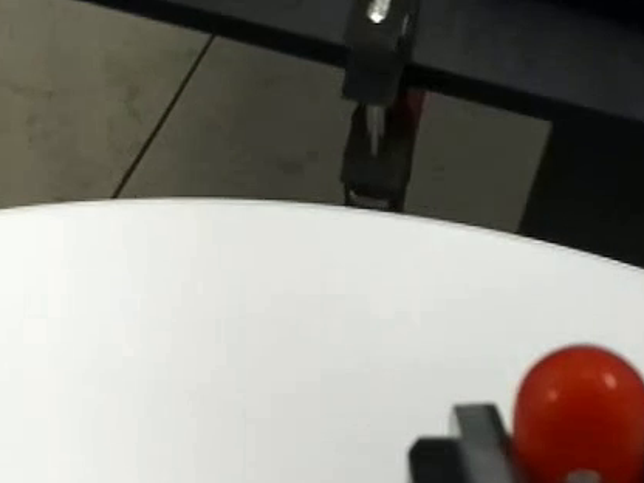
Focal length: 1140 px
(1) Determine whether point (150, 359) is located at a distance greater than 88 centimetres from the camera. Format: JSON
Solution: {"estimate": false}
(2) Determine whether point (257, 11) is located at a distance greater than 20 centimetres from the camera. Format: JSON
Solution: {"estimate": true}
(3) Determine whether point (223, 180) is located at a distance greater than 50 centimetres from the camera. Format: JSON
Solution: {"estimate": true}
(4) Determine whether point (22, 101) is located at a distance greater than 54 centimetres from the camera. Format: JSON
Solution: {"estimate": true}
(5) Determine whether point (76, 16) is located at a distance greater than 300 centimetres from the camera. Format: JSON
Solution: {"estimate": false}
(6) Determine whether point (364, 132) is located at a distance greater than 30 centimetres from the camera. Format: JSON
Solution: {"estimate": true}
